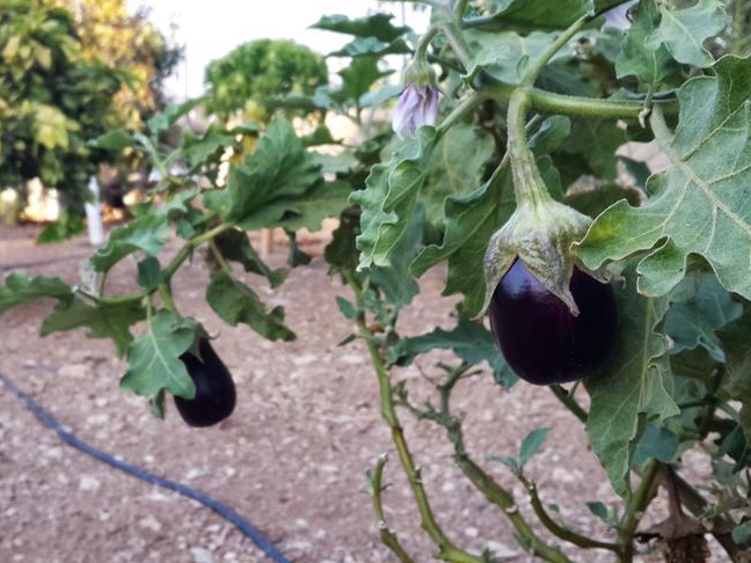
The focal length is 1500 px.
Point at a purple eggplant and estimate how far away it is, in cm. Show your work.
Location: (552, 327)
Edge pixels: (489, 309), (614, 342)
Size in pixels = sqrt((614 - 489)^2 + (342 - 309)^2) = 129 px
Actual size ≈ 6.6 cm
Depth = focal length * actual size / size in pixels = 1500 * 6.6 / 129 = 76.7 cm
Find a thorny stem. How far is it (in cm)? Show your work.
Location: (518, 128)
Edge pixels: (520, 206), (570, 26)
Size in pixels = sqrt((570 - 520)^2 + (206 - 26)^2) = 187 px
Actual size ≈ 9.5 cm
Depth = focal length * actual size / size in pixels = 1500 * 9.5 / 187 = 76.2 cm
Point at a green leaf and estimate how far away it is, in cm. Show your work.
Location: (734, 197)
Edge pixels: (717, 65), (750, 299)
Size in pixels = sqrt((750 - 717)^2 + (299 - 65)^2) = 236 px
Actual size ≈ 11.1 cm
Depth = focal length * actual size / size in pixels = 1500 * 11.1 / 236 = 70.6 cm
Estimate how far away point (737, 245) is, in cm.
68.5
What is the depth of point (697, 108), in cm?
72.4
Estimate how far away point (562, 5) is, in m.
0.855
